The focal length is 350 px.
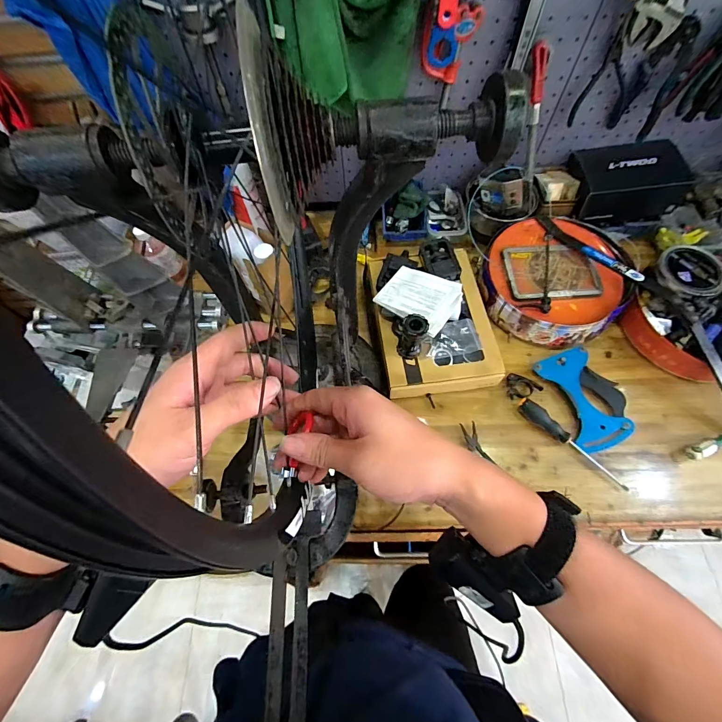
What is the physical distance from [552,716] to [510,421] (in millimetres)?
1183

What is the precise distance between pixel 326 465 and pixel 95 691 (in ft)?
5.43

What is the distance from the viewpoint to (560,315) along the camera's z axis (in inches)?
27.46

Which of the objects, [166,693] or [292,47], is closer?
[292,47]

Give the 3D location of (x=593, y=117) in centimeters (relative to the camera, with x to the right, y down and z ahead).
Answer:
(49.3, -51.5, 74.9)

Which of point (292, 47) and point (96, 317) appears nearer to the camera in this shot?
point (292, 47)

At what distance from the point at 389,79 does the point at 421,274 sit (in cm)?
34.7

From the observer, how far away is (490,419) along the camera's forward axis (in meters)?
0.68

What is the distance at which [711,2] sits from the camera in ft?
1.90

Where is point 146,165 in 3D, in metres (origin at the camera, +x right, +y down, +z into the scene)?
(-0.130, -0.118, 0.214)

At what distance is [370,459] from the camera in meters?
0.23

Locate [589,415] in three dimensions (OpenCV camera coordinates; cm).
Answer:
(43.7, 10.4, 67.6)

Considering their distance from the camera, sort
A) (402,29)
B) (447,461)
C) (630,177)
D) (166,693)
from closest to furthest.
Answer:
(447,461), (402,29), (630,177), (166,693)

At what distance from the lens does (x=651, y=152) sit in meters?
0.75

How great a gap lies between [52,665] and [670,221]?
2.23m

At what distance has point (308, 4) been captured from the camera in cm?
51.6

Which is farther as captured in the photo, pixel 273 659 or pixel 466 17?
pixel 466 17

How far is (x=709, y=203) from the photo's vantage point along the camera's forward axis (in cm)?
78.9

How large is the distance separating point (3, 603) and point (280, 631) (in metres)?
0.17

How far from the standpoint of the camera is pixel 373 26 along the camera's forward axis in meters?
0.57

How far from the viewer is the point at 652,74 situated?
2.168ft

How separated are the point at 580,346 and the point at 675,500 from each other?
31.0 cm

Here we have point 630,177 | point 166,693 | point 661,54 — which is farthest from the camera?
point 166,693
